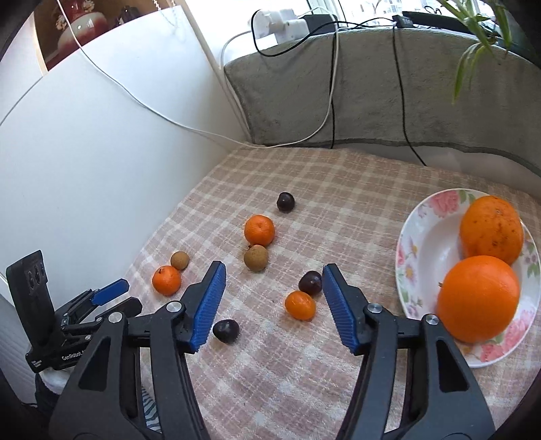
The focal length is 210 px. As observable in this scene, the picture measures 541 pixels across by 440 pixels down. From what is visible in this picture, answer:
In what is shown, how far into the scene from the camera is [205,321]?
7.6 cm

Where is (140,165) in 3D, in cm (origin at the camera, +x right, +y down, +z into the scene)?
(-24.1, -8.8, 32.1)

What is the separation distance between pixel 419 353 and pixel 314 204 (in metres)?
0.230

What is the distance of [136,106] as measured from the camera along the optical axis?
0.279 meters

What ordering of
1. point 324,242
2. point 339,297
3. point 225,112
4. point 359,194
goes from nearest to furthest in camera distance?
1. point 339,297
2. point 324,242
3. point 359,194
4. point 225,112

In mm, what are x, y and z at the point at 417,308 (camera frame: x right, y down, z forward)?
(111, 72, 118)

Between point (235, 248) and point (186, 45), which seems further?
point (186, 45)

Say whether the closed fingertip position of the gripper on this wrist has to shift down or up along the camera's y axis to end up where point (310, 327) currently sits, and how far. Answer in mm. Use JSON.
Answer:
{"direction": "down", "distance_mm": 65}

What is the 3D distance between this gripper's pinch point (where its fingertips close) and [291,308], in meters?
0.062

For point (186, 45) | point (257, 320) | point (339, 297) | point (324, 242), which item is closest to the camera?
point (339, 297)

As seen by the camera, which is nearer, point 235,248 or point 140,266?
point 235,248

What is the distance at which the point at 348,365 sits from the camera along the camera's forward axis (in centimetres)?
12.8

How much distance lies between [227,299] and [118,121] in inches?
13.36

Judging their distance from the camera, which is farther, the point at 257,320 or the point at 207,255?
the point at 207,255

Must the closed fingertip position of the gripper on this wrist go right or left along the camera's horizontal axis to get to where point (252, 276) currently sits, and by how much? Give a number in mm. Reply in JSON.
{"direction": "left", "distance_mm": 23}

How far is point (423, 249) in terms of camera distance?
0.506 feet

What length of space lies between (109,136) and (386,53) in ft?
1.452

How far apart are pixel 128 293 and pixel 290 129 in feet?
1.410

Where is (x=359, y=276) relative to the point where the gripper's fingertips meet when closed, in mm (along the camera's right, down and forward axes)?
(83, 24, 54)

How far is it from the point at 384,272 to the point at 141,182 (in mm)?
400

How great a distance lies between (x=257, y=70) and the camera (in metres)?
0.315

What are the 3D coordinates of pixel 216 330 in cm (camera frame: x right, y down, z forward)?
(-5.1, 10.9, 16.7)

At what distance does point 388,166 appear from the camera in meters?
0.267

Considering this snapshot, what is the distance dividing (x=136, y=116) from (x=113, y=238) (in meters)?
0.227

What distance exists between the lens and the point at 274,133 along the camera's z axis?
42.8 cm

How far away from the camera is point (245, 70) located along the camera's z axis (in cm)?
32.7

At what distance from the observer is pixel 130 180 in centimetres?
31.2
